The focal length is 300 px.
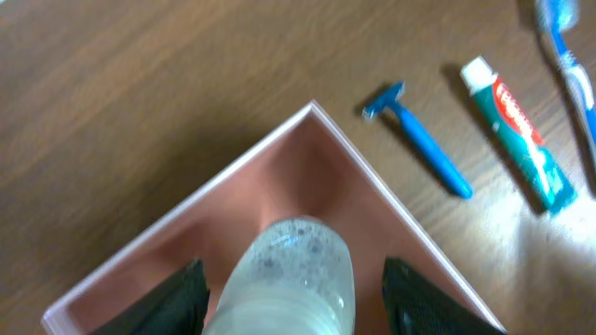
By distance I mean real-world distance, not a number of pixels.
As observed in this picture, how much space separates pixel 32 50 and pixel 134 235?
19.9cm

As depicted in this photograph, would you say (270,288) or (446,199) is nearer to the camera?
(270,288)

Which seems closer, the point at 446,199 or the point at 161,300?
the point at 161,300

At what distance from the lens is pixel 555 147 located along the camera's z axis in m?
0.26

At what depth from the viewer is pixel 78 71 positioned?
27.5cm

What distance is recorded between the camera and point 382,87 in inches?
10.62

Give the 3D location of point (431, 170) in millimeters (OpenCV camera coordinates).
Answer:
(115, 2, 262)

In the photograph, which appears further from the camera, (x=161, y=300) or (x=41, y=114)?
(x=41, y=114)

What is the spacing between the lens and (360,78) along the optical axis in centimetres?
27.1

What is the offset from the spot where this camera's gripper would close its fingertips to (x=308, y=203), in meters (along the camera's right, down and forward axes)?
(0.008, -0.006, 0.146)

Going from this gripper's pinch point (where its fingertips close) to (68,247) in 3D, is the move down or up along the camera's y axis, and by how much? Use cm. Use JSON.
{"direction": "down", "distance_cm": 3.5}

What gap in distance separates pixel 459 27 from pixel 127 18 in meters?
0.31

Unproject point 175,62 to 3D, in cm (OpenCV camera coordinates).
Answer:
(-11.3, -9.6, 27.5)

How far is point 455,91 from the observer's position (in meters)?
0.27

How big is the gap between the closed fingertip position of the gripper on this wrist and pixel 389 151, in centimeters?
19.3

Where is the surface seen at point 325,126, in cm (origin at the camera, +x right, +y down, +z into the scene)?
(1.5, -2.4, 17.6)

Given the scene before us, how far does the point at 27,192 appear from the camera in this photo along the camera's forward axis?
26.6 cm

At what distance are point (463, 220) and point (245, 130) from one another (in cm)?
20.4

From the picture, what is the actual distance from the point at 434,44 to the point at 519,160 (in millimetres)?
125

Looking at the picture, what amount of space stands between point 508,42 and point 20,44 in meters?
0.45

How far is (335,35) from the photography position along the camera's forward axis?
275mm

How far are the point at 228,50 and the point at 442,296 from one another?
10.50 inches

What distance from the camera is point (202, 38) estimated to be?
0.28 metres

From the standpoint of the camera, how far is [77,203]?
0.26 m

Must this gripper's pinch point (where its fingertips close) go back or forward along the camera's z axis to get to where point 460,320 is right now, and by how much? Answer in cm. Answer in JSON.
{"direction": "back", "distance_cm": 3.7}
